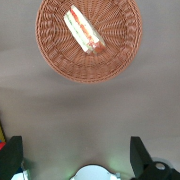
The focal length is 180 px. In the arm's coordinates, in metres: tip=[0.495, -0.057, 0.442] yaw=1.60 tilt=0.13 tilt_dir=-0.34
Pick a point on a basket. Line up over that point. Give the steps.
Basket: pixel (57, 61)
Going straight down, the gripper lands at: (93, 58)
Gap right in the picture: about -0.107 m
Gap up in the picture: about -0.005 m
Picture right, in the arm's axes = (cos(yaw), sin(yaw)) = (cos(1.60), sin(1.60)) = (-0.029, 1.000)
Picture up, in the arm's axes = (-sin(yaw), cos(yaw)) = (-1.000, -0.029)
Move = gap right * picture right + gap up * picture up = -0.107 * (-0.029, 1.000) + (-0.005) * (-1.000, -0.029) = (0.008, -0.107) m
Goal = tip + move = (0.495, -0.057) + (0.008, -0.107) = (0.503, -0.164) m
Length of the move = sqrt(0.008^2 + (-0.107)^2) = 0.107 m
Lined up to begin with (within 0.02 m)? 0.107 >= 0.02, so no
